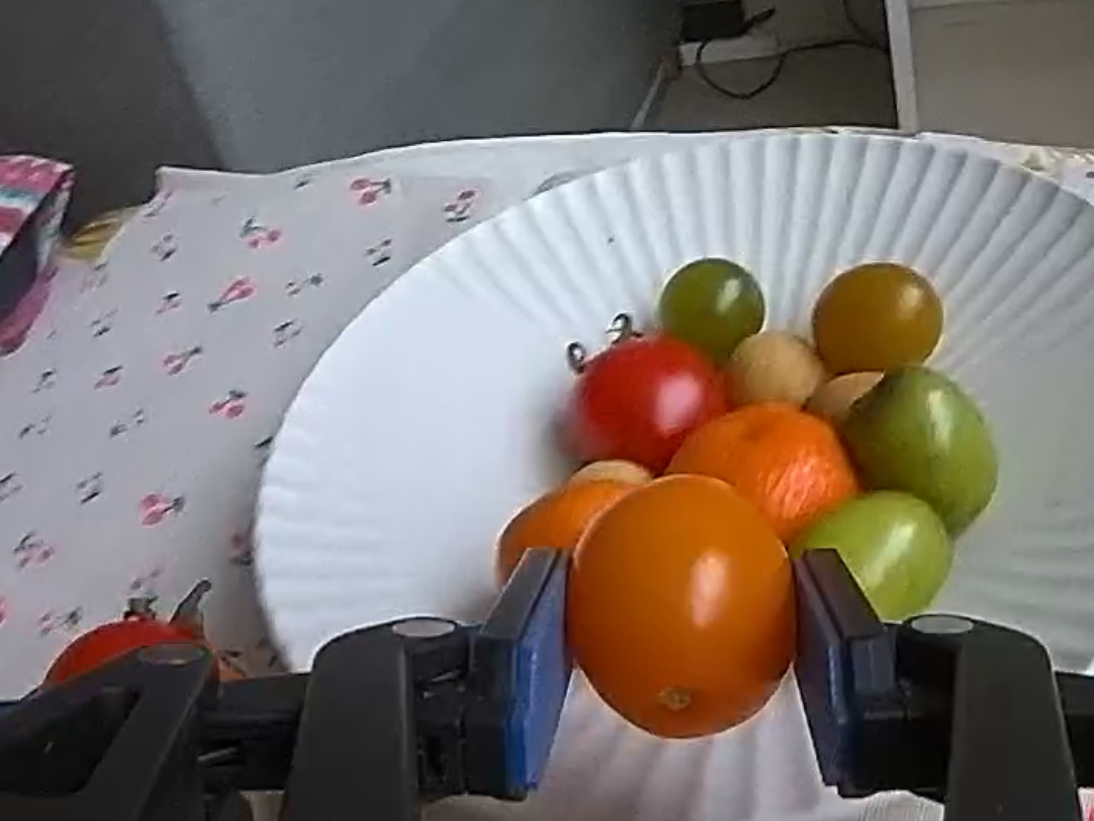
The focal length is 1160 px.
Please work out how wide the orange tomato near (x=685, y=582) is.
2.8 centimetres
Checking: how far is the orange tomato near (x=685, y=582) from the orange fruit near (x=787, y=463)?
10.0 centimetres
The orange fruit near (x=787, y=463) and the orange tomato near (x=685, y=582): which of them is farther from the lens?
the orange fruit
